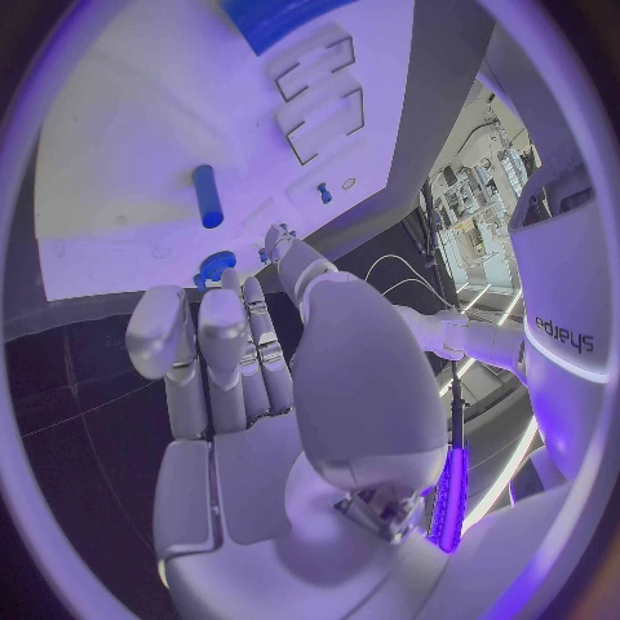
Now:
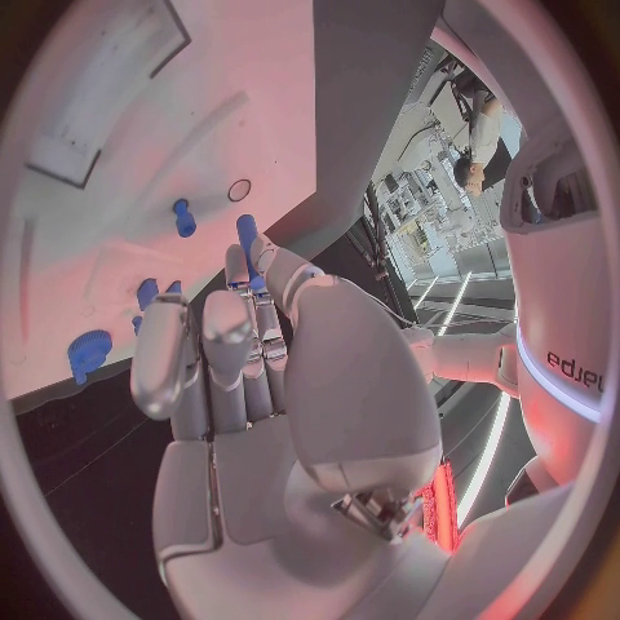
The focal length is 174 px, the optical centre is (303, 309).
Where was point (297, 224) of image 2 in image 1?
[368, 207]
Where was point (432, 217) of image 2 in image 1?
[489, 219]
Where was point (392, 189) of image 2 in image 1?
[450, 182]
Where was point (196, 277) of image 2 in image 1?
[300, 232]
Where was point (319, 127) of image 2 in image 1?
[392, 151]
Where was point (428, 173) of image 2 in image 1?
[487, 171]
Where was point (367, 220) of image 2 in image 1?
[422, 211]
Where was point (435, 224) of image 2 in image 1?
[492, 226]
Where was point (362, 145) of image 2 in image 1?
[418, 158]
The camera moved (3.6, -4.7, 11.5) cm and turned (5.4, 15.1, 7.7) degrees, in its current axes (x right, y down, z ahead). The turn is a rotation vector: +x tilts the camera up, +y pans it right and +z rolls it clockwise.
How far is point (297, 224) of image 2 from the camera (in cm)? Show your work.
In image 1: (368, 207)
Lens distortion: too large to triangulate
Estimated depth ≈ 28.7 cm
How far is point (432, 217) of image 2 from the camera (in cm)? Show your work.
In image 1: (489, 219)
Lens distortion: too large to triangulate
Estimated depth ≈ 246.6 cm
